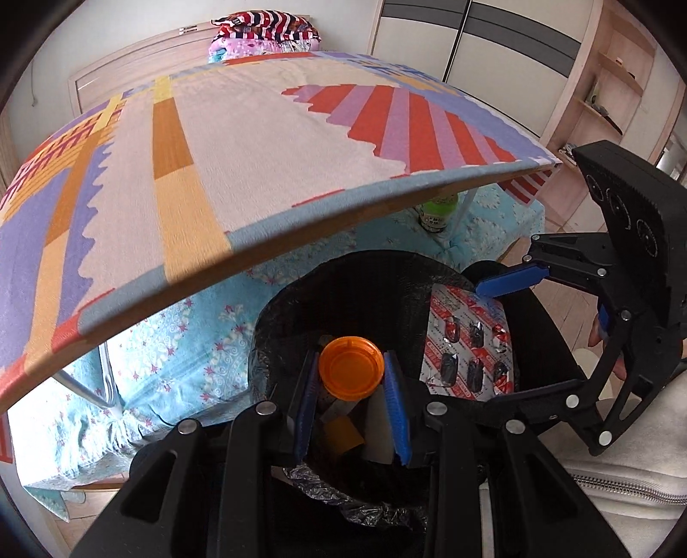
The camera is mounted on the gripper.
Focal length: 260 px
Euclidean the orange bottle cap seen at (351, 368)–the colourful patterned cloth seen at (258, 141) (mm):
139
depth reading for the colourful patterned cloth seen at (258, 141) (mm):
133
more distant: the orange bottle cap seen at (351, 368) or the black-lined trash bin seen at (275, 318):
black-lined trash bin
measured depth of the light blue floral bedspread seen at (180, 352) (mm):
303
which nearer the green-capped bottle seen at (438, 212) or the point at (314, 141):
point at (314, 141)
